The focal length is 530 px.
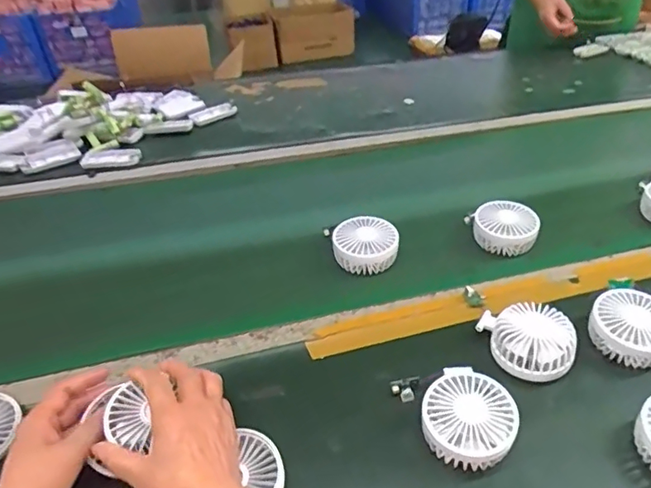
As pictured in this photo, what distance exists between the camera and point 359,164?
97.6 cm

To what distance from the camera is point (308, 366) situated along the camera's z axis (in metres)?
0.596

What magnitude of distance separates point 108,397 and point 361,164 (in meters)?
0.605

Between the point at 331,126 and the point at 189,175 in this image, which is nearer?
the point at 189,175

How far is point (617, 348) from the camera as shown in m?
0.563

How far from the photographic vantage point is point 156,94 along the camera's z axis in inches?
48.02

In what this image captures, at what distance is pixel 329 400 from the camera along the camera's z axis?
0.564 meters

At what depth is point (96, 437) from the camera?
1.584ft

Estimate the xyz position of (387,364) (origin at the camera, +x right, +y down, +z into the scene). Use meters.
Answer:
(0.070, 0.135, 0.591)

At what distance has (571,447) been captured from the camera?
506 millimetres

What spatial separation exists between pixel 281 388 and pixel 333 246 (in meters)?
0.221

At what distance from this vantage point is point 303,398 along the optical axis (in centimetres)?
56.9

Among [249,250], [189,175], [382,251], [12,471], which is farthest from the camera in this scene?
[189,175]

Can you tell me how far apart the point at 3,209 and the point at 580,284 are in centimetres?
93.9

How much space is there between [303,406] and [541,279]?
34.6cm

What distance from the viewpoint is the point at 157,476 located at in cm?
44.4

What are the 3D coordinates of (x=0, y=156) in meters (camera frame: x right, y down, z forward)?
(-0.609, -0.164, 1.043)

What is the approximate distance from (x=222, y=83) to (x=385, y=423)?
104.2cm

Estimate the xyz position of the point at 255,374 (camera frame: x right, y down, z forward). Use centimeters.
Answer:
(-7.6, 14.2, 58.6)

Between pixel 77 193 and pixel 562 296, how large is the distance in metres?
0.813

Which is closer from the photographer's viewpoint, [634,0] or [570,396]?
[570,396]

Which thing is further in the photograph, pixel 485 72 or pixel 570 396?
pixel 485 72

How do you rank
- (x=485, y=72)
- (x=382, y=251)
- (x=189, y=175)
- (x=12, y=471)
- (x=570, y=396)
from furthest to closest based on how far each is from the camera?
(x=485, y=72)
(x=189, y=175)
(x=382, y=251)
(x=570, y=396)
(x=12, y=471)
